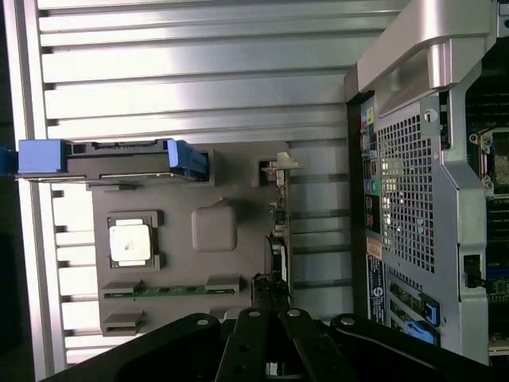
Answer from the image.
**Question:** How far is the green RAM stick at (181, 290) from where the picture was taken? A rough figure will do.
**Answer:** About 333 millimeters.

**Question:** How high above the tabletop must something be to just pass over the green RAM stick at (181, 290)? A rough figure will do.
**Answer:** About 36 millimeters.

